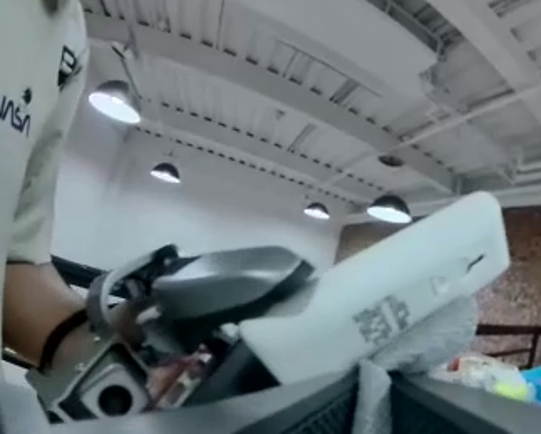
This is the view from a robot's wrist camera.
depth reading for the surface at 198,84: 11 feet
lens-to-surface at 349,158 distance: 13 feet
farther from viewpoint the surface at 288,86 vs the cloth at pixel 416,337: The surface at 288,86
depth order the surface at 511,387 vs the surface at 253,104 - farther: The surface at 253,104
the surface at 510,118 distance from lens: 5 feet
